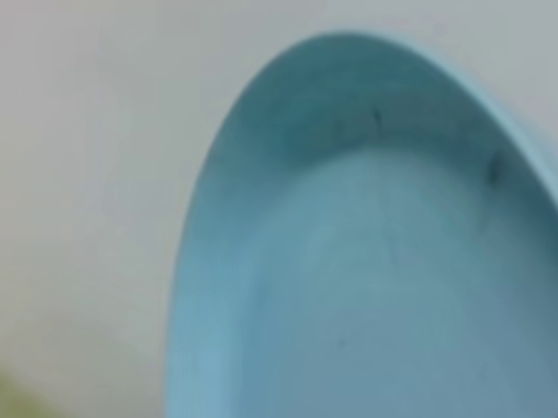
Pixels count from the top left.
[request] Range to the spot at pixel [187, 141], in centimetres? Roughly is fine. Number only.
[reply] 54
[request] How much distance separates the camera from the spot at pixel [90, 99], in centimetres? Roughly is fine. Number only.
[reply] 58
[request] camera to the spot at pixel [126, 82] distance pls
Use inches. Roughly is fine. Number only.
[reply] 22
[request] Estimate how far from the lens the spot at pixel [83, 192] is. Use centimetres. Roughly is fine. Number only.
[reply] 61
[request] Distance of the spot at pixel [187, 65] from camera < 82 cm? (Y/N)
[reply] Y
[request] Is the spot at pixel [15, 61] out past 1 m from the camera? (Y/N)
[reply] N
